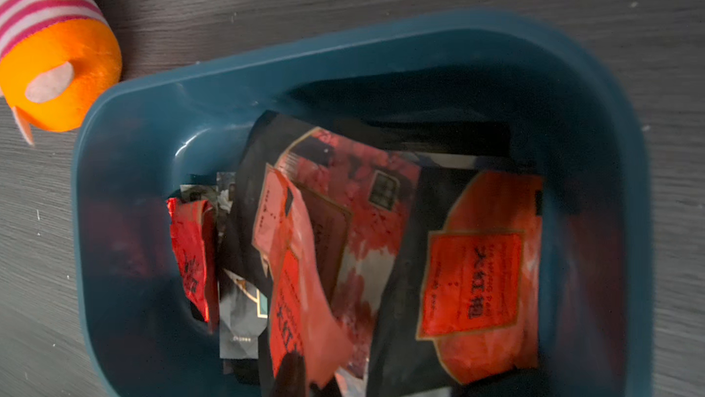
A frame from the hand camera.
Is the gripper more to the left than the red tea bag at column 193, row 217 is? no
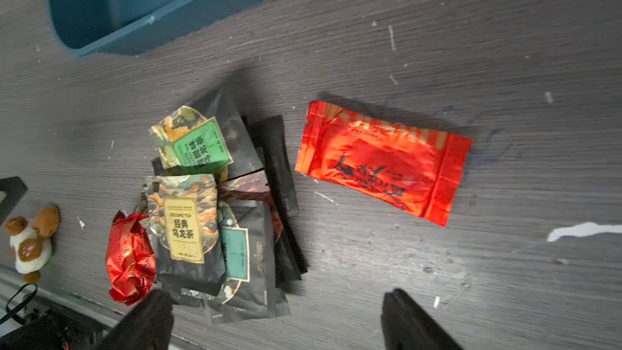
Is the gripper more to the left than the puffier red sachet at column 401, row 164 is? yes
